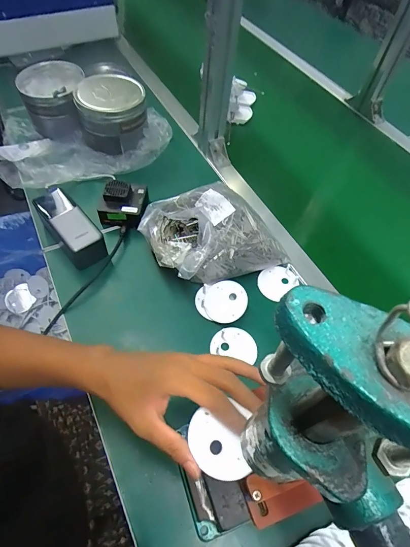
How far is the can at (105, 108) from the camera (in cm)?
61.9
